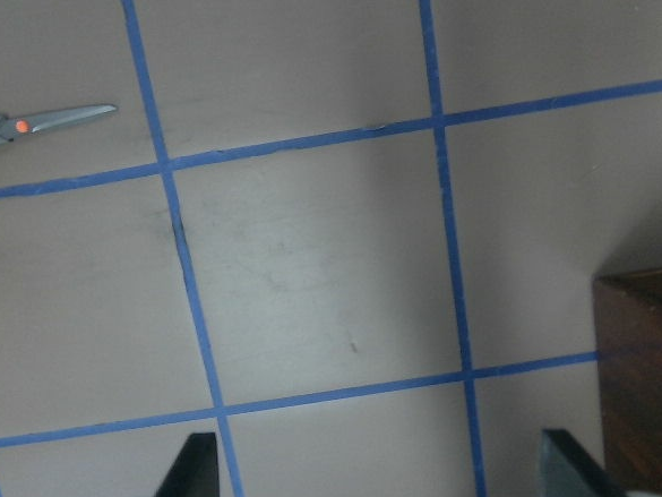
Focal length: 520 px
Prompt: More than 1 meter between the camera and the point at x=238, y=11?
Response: No.

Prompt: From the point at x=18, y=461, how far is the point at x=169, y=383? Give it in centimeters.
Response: 17.6 centimeters.

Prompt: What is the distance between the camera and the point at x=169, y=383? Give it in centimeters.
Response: 50.0 centimeters.

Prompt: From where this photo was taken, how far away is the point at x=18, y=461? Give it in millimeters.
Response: 517 millimeters.

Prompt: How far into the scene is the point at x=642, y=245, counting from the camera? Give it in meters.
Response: 0.472 meters.

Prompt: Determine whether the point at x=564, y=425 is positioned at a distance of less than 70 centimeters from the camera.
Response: Yes.

